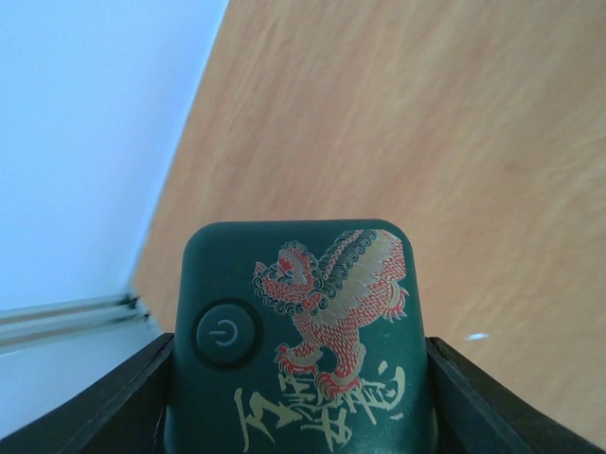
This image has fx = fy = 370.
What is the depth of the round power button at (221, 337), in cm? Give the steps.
Real size ≈ 1.3 cm
Edges: (204, 355), (248, 312)
Size in the image = √((248 − 204)² + (355 − 312)²) = 62 px
Distance = focal length × real size ÷ size in the image = 370 × 1.3 ÷ 62 = 7.8 cm
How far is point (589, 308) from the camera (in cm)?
16.9
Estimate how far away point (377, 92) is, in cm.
23.5
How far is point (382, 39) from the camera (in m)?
0.233
